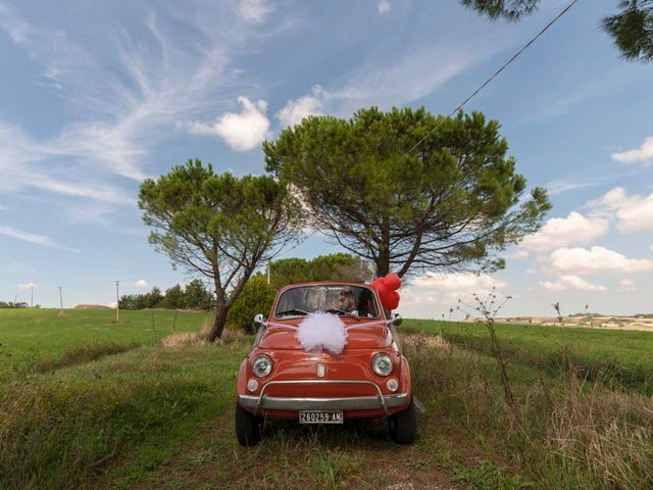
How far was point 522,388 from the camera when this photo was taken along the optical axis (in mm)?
6473

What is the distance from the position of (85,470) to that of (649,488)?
15.0 feet

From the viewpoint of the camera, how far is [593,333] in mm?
25844

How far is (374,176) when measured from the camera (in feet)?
47.6

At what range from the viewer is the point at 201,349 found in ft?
47.4

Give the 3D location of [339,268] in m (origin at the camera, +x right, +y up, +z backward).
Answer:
(0.68, -1.29, -22.64)

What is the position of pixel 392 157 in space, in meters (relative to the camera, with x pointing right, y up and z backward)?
(2.29, 3.03, -14.66)

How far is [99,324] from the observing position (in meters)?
35.6

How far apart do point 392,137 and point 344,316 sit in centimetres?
1128

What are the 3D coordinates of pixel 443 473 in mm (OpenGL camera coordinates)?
(1048, -2045, -3785)

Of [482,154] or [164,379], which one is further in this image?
[482,154]

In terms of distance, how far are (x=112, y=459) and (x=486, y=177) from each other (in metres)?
14.3

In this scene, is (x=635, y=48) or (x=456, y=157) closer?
(x=635, y=48)

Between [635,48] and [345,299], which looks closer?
[345,299]

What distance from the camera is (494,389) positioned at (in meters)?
5.82

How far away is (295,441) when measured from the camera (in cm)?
455

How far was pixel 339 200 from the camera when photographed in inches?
635

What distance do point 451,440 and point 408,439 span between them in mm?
511

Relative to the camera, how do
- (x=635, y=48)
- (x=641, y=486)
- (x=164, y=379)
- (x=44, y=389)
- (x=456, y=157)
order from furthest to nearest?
(x=456, y=157), (x=635, y=48), (x=164, y=379), (x=44, y=389), (x=641, y=486)

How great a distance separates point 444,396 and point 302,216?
12.6 m

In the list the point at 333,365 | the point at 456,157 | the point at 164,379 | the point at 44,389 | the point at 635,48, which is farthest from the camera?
the point at 456,157

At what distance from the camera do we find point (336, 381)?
160 inches

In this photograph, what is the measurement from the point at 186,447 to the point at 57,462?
4.17 feet
